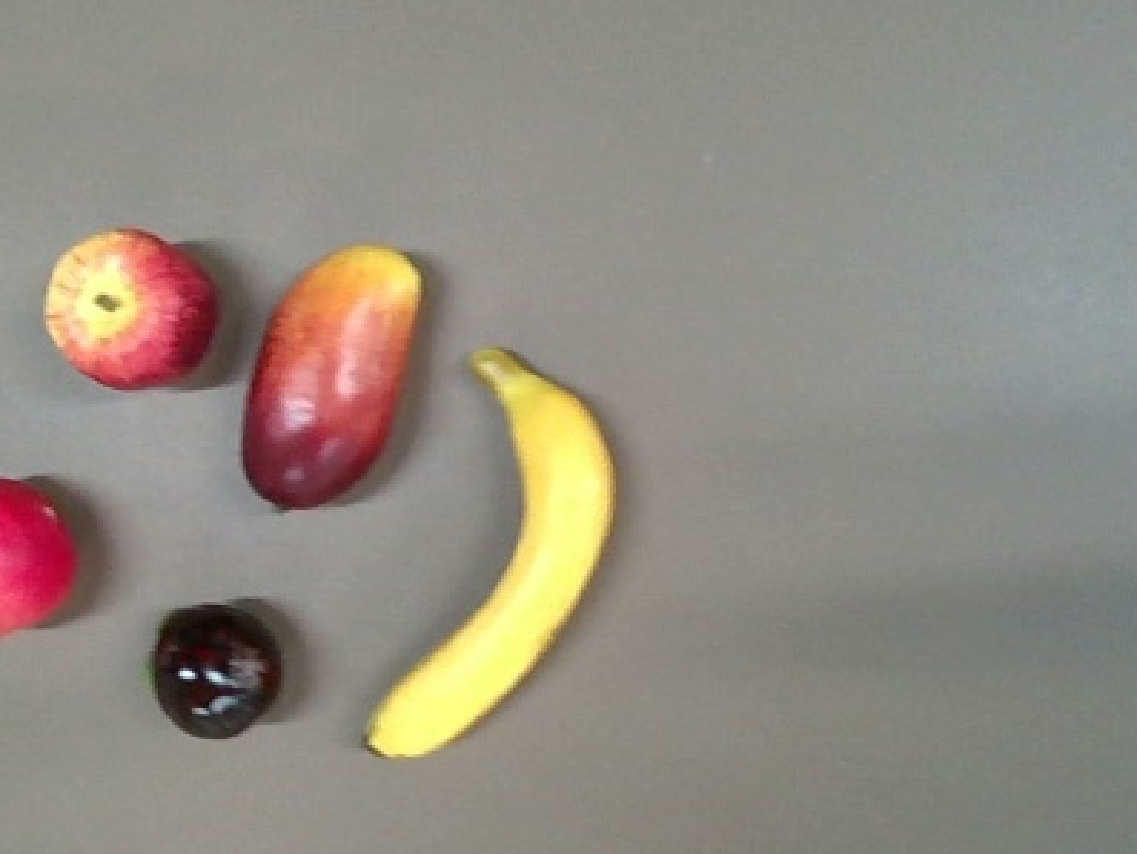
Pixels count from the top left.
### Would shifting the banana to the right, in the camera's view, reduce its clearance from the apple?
no

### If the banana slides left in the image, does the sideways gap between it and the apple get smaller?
yes

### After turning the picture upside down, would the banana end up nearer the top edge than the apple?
yes

